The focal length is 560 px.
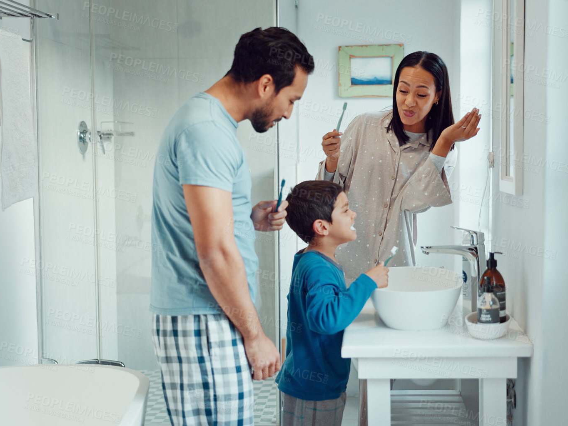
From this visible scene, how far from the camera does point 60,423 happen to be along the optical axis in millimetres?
1532

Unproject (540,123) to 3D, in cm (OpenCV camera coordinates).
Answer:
(55, -19, 118)

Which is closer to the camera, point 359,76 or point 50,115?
point 50,115

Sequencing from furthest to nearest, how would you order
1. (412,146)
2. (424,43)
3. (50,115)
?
(424,43), (50,115), (412,146)

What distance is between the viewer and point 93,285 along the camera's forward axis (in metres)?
2.21

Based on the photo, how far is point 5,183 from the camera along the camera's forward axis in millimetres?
1786

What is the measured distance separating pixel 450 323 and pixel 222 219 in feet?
2.35

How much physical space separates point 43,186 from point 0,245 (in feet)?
1.01

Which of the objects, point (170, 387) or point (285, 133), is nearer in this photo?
point (170, 387)

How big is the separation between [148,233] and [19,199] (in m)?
0.48

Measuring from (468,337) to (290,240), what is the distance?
1342 millimetres

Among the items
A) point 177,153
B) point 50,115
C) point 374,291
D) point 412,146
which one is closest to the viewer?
point 177,153

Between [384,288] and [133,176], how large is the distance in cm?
113

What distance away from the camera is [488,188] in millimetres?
2100

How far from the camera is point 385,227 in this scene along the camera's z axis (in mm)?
1708

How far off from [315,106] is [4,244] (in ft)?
5.12

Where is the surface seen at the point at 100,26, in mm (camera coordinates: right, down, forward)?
(-655, -670, 2067)

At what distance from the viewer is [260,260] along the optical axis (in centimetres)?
210

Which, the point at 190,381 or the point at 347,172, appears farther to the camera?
the point at 347,172

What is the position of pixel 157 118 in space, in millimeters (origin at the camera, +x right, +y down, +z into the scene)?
(-463, -348, 2098)

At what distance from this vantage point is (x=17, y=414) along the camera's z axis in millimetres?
1558

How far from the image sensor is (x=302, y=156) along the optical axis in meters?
2.85

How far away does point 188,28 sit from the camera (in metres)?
2.01
